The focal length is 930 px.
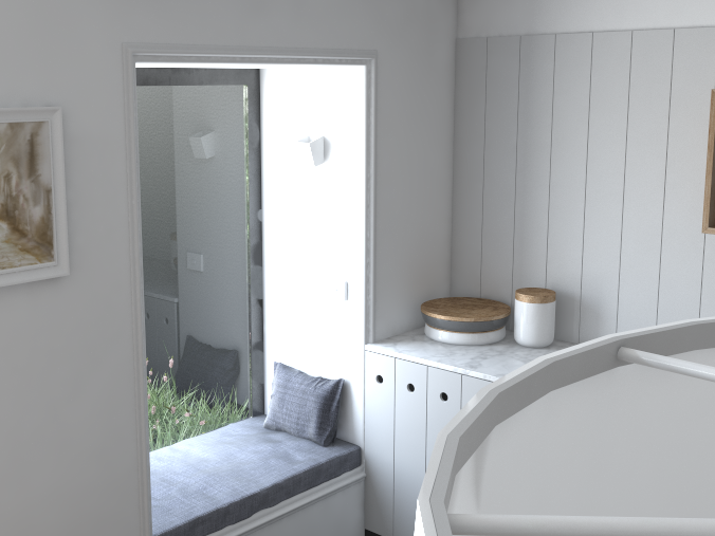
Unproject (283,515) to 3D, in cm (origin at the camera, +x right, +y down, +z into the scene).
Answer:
(-27, 91, 345)

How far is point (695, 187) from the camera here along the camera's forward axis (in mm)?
3317

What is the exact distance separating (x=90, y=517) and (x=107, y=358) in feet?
1.59

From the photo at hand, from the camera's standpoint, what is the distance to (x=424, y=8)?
12.1ft

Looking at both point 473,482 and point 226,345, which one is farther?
point 226,345

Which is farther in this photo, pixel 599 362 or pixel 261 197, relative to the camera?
pixel 261 197

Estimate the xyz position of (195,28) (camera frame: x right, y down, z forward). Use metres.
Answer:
(-0.50, -0.74, 2.85)

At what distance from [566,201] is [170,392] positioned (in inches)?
68.2

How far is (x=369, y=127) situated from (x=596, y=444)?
3.25 metres

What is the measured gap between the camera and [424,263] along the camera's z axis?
3.91 m

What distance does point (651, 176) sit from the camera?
11.2 feet

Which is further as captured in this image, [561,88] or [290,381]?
[290,381]

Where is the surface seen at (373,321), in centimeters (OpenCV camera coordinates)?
(6, 21, 369)

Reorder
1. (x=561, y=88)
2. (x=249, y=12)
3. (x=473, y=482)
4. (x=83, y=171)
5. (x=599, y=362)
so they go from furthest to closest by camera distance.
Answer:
(x=561, y=88) > (x=249, y=12) > (x=83, y=171) > (x=599, y=362) > (x=473, y=482)

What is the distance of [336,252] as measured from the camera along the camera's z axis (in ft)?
12.2

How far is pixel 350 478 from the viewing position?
3724mm

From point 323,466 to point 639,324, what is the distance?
4.28 ft

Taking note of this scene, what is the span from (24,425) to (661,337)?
2.50 m

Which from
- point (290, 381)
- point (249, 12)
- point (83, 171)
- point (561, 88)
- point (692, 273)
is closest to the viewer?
point (83, 171)

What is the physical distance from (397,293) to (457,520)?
11.8 ft

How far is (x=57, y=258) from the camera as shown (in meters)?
2.57

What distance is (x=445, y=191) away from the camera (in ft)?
13.0

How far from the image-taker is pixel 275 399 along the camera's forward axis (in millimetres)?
3896
